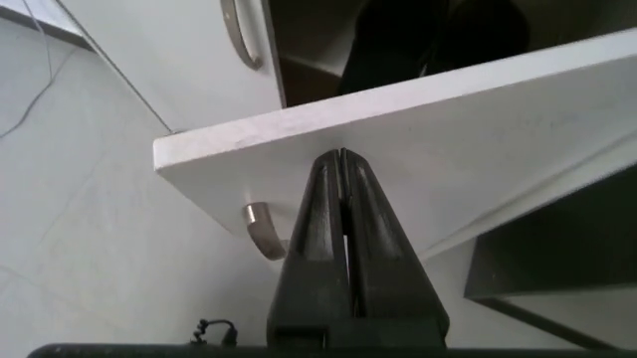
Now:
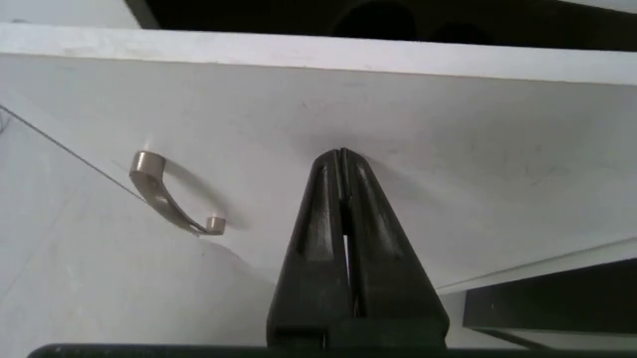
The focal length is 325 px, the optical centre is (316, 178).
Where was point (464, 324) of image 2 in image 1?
[463, 295]
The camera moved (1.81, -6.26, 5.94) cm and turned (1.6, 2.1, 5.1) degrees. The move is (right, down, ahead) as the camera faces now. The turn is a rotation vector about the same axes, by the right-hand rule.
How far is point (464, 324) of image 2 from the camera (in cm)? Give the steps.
Same point in image 1: (463, 295)
Lens distortion: small
Corrected for the turn = (463, 295) rotated by (-1.6, -2.1, -5.1) degrees = (460, 290)
Disparity in y = 290 − 324 = -34 px
Pixels from centre = 290 − 178 = 112 px
Depth = (focal length × move down − pixels from centre × move ahead) / disparity = (325 × (-6.26) − 112 × 5.94) / (-34) = (-2034.5 − 665.28) / (-34) = -2699.78 / (-34) = 79.4 cm
